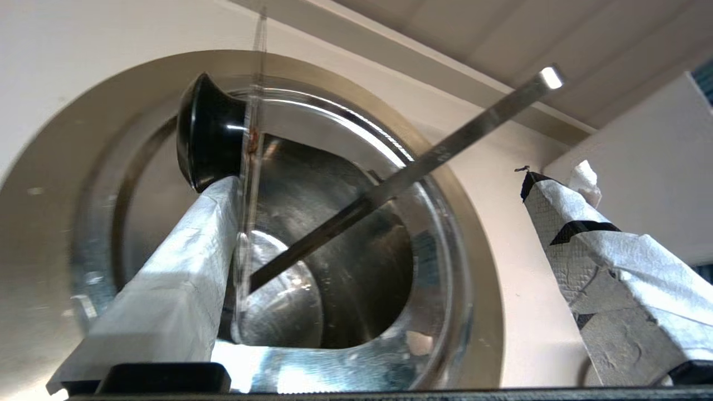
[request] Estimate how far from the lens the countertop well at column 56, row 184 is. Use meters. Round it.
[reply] 0.16 m
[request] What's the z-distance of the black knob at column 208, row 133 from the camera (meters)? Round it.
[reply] 0.12 m
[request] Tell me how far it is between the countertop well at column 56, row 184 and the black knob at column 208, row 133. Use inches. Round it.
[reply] 4 in
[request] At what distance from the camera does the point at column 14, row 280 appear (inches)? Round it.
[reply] 6 in
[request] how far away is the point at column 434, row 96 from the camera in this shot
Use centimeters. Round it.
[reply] 35 cm
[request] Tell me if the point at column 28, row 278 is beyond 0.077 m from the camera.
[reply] yes
